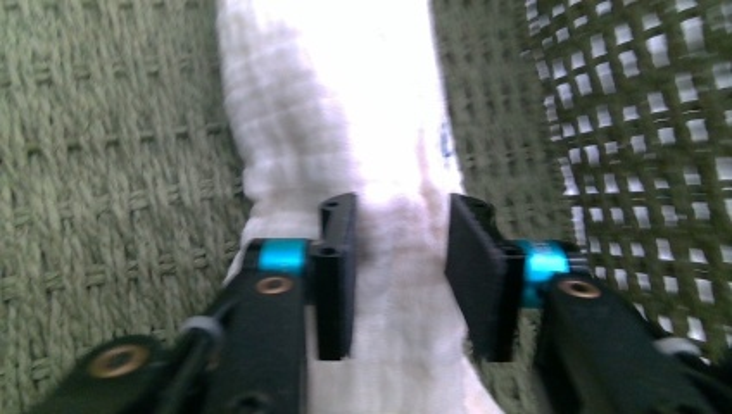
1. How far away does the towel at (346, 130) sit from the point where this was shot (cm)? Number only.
10.0
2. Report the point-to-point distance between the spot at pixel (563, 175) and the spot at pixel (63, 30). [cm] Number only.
19.7
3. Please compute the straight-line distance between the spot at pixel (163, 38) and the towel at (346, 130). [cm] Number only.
8.1
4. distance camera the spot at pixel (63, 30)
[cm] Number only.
12.1
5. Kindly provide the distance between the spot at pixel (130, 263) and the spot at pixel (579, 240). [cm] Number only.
17.5
